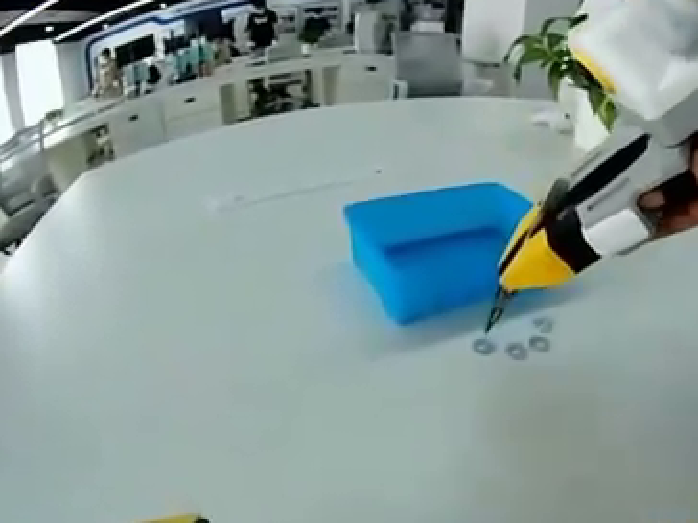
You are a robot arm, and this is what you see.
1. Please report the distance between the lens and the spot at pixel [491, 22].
94.9 inches
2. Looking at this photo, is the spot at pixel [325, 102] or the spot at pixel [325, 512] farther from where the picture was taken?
the spot at pixel [325, 102]
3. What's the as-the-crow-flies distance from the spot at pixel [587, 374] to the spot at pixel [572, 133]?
29.0 inches
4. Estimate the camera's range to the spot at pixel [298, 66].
96.8 inches
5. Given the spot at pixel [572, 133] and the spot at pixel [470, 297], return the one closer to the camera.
the spot at pixel [470, 297]
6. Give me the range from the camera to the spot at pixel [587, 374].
9.8 inches
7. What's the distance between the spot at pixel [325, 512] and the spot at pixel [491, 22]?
120.1 inches
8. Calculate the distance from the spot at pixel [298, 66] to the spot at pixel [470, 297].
100.8 inches
